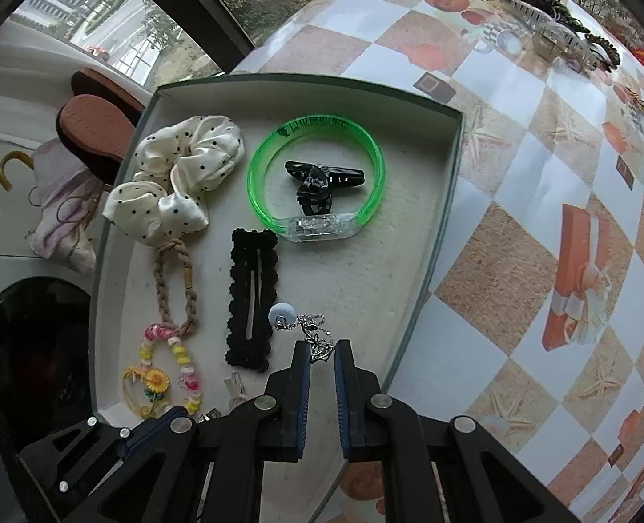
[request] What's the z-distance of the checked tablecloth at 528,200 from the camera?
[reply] 12.7 centimeters
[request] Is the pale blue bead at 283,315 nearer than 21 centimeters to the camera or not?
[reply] yep
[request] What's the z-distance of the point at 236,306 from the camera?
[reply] 15.1 centimeters
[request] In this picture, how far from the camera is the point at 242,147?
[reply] 15.4 centimeters
